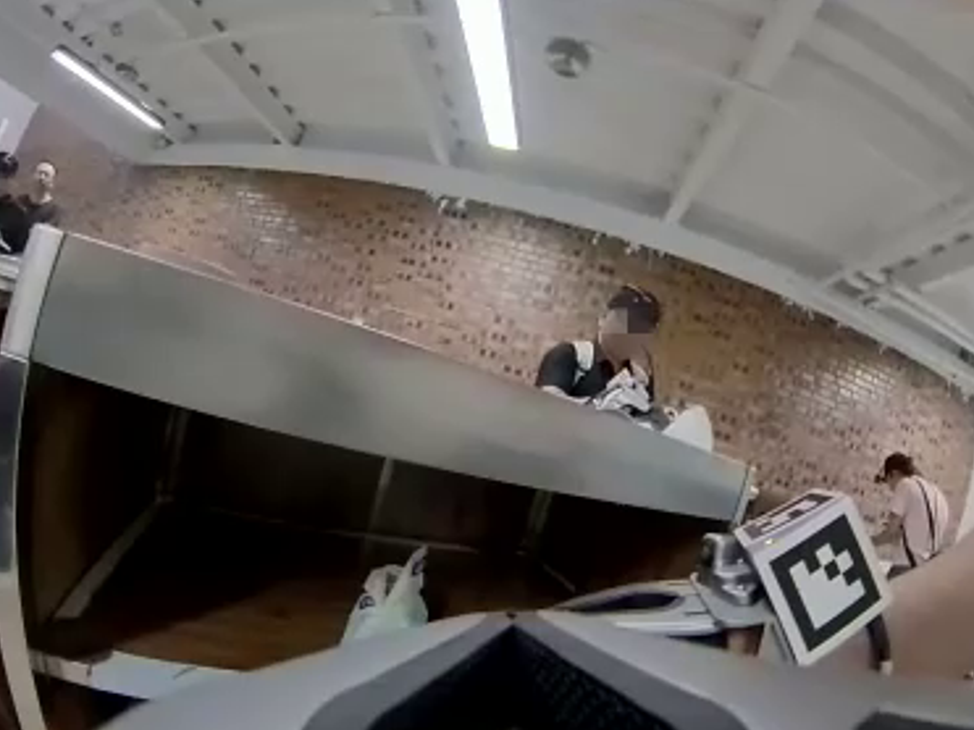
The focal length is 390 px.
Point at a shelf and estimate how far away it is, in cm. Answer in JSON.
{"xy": [337, 397], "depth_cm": 24.2}
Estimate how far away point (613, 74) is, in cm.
155.7
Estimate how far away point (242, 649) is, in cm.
30.6
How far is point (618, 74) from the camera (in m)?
1.544
